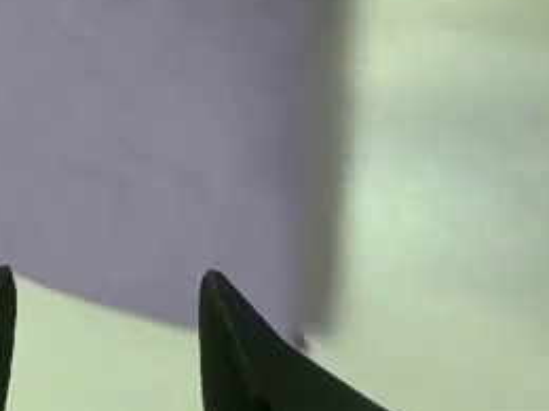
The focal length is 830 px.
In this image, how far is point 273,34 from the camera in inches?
7.60

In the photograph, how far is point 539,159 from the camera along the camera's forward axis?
0.18 meters

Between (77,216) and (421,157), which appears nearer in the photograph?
(421,157)

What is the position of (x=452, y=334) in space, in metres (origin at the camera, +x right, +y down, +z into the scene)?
(0.042, 0.031, 0.209)

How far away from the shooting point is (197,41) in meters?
0.20

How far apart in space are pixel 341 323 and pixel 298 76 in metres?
0.07

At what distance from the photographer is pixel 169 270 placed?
9.52 inches

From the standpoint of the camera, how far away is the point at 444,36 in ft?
0.58

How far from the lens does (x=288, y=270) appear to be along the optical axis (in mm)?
222

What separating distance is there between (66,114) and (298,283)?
0.08 meters

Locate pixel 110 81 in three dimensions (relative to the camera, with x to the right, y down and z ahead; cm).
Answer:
(-4.4, -3.4, 22.0)

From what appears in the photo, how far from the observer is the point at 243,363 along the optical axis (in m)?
0.10

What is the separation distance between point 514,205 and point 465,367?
47 millimetres

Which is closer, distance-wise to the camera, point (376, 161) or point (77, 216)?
point (376, 161)

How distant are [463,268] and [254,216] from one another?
0.05 metres

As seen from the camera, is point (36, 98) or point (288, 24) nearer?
point (288, 24)

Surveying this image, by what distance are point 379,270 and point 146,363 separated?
93 millimetres

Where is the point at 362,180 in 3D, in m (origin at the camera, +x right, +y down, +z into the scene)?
(0.020, -0.006, 0.201)

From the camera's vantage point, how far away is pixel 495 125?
0.18m

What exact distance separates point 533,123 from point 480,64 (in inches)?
0.63

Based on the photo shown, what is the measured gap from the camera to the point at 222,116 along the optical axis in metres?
0.21
